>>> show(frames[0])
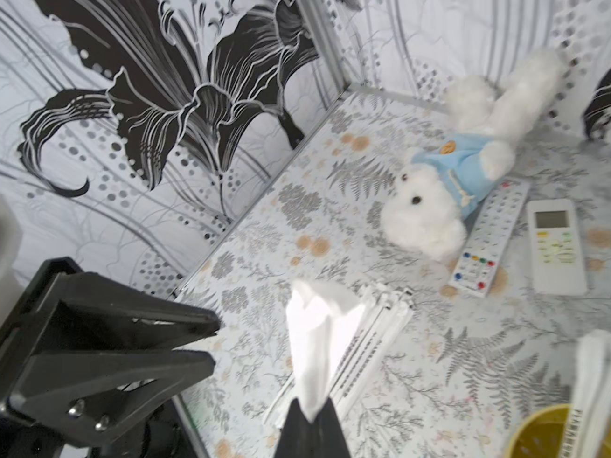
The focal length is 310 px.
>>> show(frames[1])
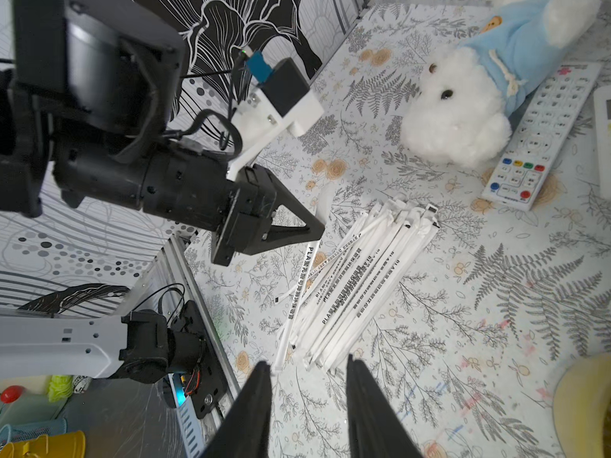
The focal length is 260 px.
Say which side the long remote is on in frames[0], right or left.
right
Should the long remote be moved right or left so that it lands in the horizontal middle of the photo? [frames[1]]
left
